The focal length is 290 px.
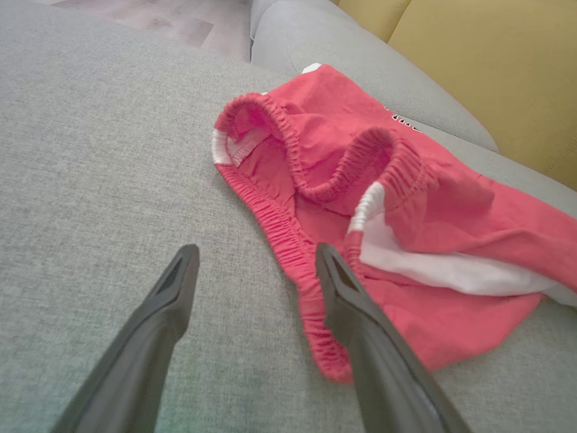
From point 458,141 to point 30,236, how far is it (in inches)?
18.39

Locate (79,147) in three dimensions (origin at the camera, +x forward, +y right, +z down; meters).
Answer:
(0.145, -0.111, -0.037)

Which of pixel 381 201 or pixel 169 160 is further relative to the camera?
pixel 169 160

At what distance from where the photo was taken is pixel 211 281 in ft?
0.413

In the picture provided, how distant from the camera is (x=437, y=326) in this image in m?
0.142

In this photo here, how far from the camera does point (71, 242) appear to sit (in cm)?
11.2

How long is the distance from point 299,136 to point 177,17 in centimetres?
217.2

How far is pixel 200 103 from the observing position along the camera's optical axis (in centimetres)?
22.0

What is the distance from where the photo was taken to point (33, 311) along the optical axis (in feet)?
0.302

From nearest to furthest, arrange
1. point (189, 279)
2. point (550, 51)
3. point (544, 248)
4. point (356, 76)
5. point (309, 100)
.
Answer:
point (189, 279), point (544, 248), point (309, 100), point (356, 76), point (550, 51)

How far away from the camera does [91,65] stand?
208 mm

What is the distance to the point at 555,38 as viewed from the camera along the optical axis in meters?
0.734

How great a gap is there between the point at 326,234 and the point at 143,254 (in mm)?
92

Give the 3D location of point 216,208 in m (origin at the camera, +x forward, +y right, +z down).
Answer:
(0.153, -0.038, -0.004)

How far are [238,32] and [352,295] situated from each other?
7.941 ft

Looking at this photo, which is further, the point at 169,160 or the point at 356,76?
the point at 356,76

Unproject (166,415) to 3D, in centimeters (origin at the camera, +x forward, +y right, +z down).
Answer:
(9.0, -4.0, 6.6)

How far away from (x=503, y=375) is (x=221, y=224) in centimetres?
16.6

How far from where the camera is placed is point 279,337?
0.403 ft

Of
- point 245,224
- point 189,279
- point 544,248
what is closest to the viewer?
point 189,279

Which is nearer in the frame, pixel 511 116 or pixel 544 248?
pixel 544 248

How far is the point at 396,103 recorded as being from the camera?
2.075ft

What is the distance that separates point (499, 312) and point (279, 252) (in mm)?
128
